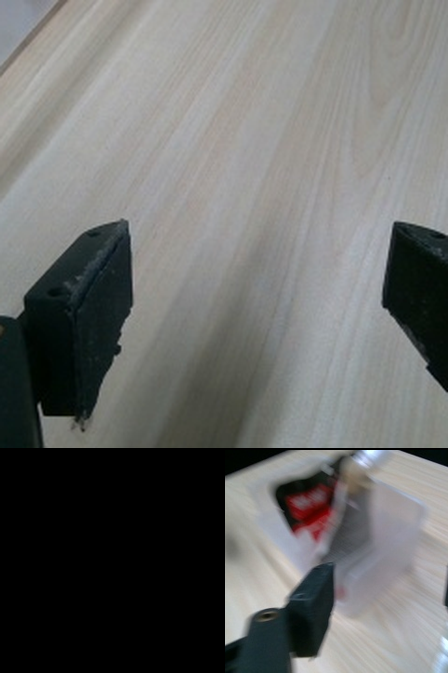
distance camera the red pouch at (x=306, y=508)
8.7 in from the camera.

The spot at (x=390, y=528) is less than 6 in from camera, true? (yes/no)
No

How far apart, point to point, are the red pouch at (x=306, y=508) and the spot at (x=415, y=473)?
Best guess: 12.5 in.

Measure the straight-line distance from the spot at (x=346, y=469) to the spot at (x=364, y=499).
Best guess: 1.4 in.

Which one is closer up, the spot at (x=424, y=558) or the spot at (x=415, y=473)?
The spot at (x=424, y=558) is the nearer one.

camera to the spot at (x=364, y=499) distance pls
Approximately 8.5 in.

